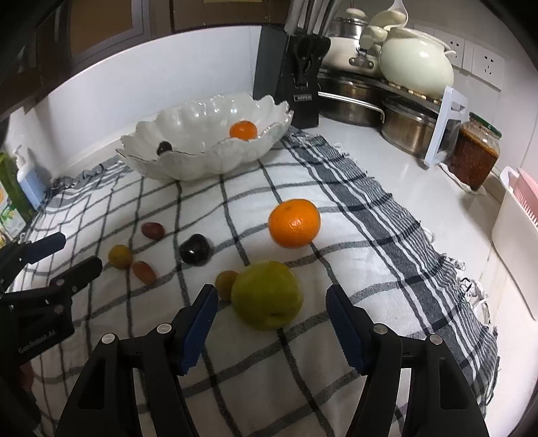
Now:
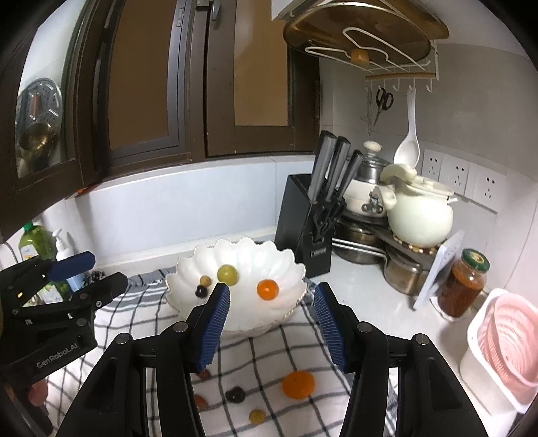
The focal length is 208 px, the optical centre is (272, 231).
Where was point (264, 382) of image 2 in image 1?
[241, 230]
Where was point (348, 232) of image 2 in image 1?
[336, 86]
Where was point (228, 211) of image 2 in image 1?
[196, 75]
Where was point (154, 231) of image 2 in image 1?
[115, 110]
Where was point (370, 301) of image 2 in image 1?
[371, 152]
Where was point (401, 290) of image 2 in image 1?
[406, 148]
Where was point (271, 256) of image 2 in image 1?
[248, 107]
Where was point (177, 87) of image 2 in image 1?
out of view
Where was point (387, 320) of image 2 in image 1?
[397, 170]
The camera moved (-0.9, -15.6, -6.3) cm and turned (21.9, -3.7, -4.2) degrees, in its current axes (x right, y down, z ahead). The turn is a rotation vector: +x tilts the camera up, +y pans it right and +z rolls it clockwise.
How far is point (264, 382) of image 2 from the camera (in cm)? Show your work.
In image 1: (241, 230)
Lens distortion: too large to triangulate
Depth by eye ≈ 25.6 cm
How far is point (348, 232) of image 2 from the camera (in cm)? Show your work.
In image 1: (336, 86)
Lens distortion: too large to triangulate
Depth by eye ≈ 50.8 cm
